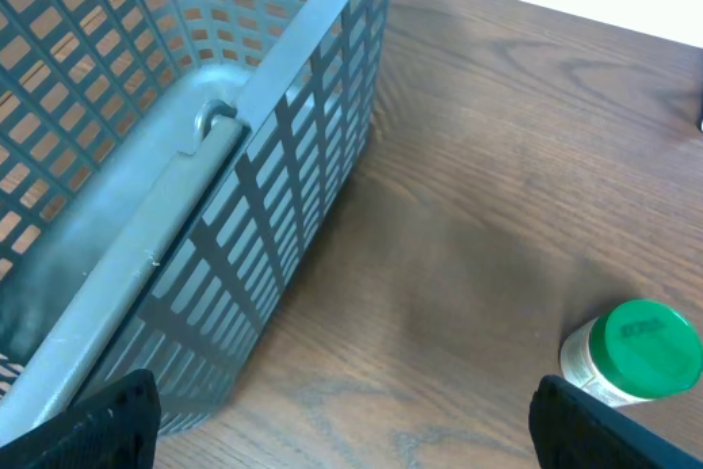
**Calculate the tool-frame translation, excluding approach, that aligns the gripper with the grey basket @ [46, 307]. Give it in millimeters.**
left by 272, then down by 153

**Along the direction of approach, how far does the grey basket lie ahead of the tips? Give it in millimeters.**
260

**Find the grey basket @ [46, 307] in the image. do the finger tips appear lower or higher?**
lower

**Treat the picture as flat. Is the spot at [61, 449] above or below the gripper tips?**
below

